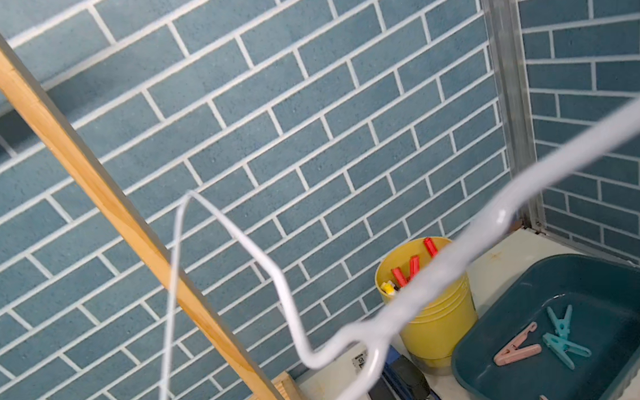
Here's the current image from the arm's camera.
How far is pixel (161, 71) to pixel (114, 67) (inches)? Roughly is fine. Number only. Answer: 2
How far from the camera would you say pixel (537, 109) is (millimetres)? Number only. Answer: 596
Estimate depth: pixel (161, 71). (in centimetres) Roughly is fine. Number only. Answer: 49
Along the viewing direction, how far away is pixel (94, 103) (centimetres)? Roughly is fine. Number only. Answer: 47
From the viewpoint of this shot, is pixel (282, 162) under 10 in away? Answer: no
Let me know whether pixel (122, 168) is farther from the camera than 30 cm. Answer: yes
